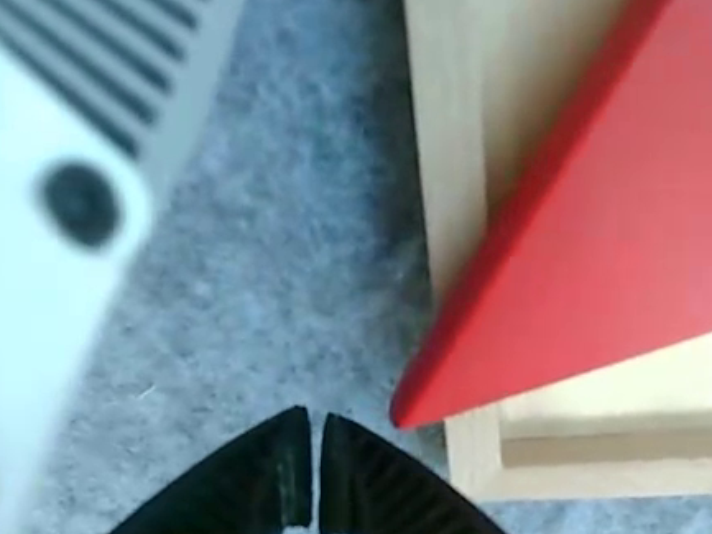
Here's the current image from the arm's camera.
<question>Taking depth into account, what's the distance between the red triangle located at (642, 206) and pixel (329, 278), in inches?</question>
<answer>2.0 in</answer>
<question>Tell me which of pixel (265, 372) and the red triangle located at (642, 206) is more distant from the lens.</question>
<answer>Pixel (265, 372)</answer>
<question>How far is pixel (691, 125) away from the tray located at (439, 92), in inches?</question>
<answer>1.4 in</answer>
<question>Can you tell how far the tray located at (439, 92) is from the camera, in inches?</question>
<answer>4.3 in</answer>
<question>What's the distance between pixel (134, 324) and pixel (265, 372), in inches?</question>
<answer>1.0 in</answer>
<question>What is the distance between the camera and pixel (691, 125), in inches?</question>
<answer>4.1 in</answer>
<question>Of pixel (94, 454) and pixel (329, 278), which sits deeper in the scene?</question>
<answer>Pixel (94, 454)</answer>
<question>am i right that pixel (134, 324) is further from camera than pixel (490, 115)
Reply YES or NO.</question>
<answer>YES</answer>
